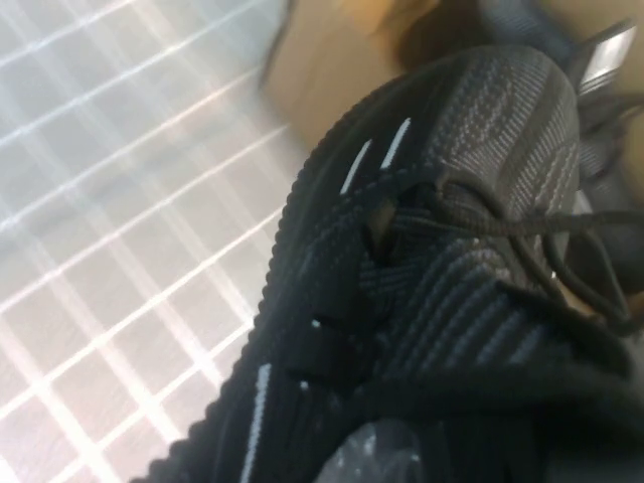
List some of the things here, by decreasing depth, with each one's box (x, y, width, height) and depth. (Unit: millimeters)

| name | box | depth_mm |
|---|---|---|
| black shoe | [479, 0, 165, 295] | 398 |
| brown cardboard box | [265, 0, 173, 147] | 355 |

